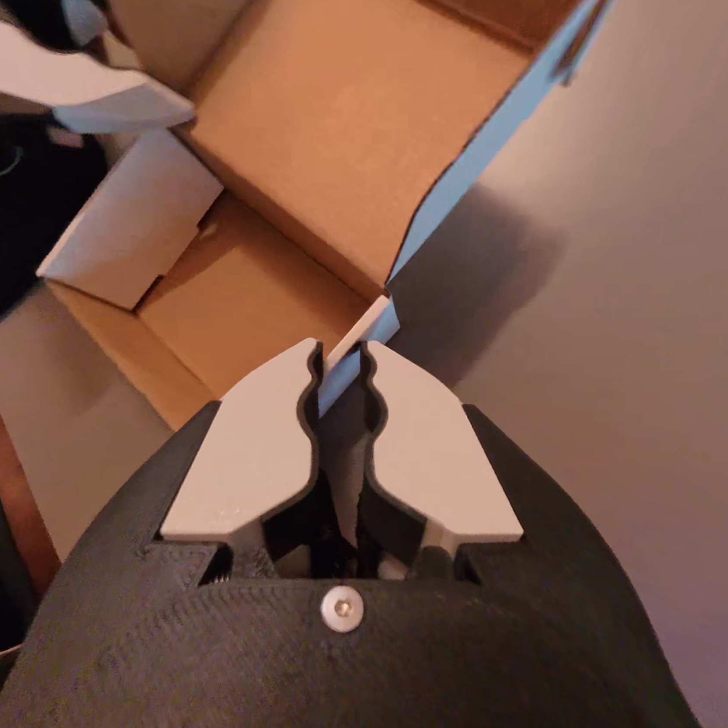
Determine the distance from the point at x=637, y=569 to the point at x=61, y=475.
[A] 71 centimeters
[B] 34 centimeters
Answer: [B] 34 centimeters
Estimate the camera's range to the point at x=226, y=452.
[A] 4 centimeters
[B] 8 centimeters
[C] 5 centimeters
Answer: [B] 8 centimeters
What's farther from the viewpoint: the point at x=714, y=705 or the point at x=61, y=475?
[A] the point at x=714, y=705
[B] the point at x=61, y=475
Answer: [B] the point at x=61, y=475
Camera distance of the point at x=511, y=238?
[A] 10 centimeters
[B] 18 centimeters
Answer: [B] 18 centimeters
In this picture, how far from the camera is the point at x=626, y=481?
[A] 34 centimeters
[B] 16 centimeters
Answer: [B] 16 centimeters
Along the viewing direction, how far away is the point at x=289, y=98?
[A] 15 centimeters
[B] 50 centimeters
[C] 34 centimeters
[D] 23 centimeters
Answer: [A] 15 centimeters
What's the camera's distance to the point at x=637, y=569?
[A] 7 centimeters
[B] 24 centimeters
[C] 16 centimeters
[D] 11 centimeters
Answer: [C] 16 centimeters
